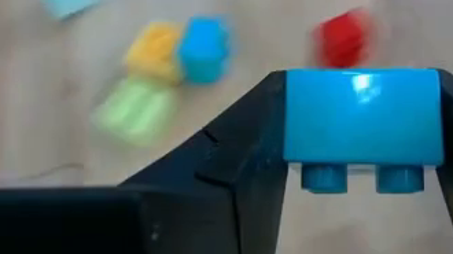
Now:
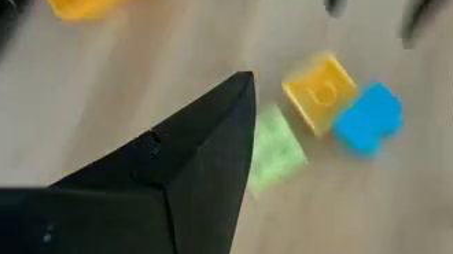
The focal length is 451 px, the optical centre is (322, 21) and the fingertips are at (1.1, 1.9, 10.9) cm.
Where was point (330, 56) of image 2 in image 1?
[153, 20]
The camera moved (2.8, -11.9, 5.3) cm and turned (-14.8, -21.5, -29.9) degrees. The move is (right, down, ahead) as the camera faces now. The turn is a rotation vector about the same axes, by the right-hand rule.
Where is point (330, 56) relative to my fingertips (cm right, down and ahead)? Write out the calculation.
Match in image 1: (153, 20)
Lens distortion: small
With the camera's turn undone = (153, 20) rotated by (14.8, 21.5, 29.9) degrees = (372, -133)
Disparity in y = -133 - 56 = -189 px
Pixels from centre = -133 - 21 = -154 px
Depth = (focal length · move down - pixels from centre · move ahead) / disparity = (451 · (-11.9) - (-154) · 5.3) / (-189) = (-5366.9 - (-816.2)) / (-189) = -4550.7 / (-189) = 24.1 cm
Right of the camera = (x - centre x) · depth / focal length = (330 - 322) · 24.1 / 451 = 0.4 cm
Down from the camera = (y - centre y) · depth / focal length = (56 - 21) · 24.1 / 451 = 1.9 cm
Offset = (right, down, depth) - fingertips = (0.4, 1.9, 24.1) - (1.1, 1.9, 10.9) = (-0.7, 0.0, 13.2) cm
Would the fingertips close on that exact spot? no
